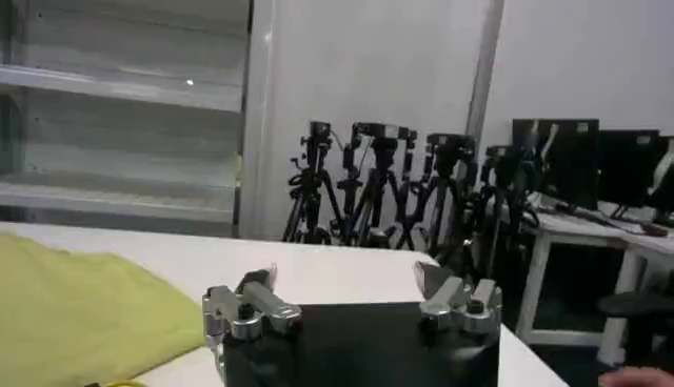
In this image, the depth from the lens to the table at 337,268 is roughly 0.63 meters.
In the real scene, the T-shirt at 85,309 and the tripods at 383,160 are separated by 1.09 meters, point to point.
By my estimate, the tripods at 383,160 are 1.35 meters from the camera.
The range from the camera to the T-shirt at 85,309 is 0.40 meters.
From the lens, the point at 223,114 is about 1.44 meters away.
